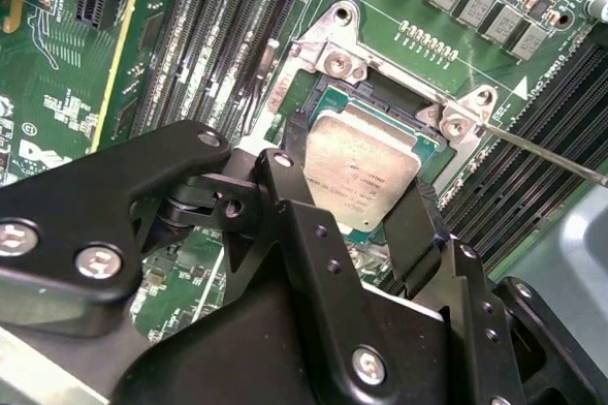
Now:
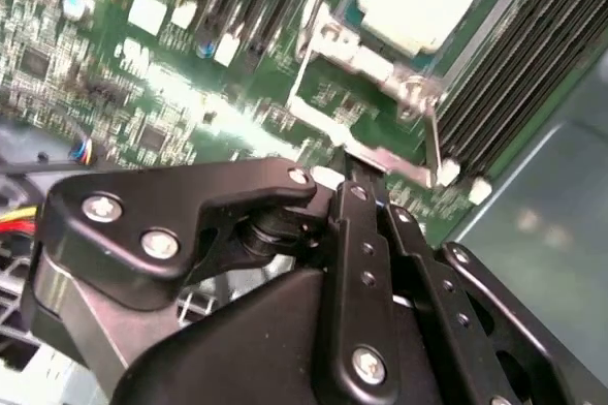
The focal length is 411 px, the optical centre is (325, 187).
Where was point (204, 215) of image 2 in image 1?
on the gripper
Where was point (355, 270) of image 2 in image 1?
on the gripper
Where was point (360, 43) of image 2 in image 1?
hidden
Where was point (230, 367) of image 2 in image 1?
on the gripper
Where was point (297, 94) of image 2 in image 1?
hidden
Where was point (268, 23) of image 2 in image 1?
hidden
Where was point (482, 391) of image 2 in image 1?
on the gripper
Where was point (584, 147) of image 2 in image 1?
hidden
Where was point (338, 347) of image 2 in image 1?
on the gripper
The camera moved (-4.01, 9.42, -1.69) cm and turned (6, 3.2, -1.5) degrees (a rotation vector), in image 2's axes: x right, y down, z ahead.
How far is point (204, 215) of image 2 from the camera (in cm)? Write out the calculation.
In image 1: it moves with the camera, so can't triangulate
Depth ≈ 8.8 cm
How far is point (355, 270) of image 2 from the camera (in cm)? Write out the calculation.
In image 1: it moves with the camera, so can't triangulate
Depth ≈ 8.7 cm
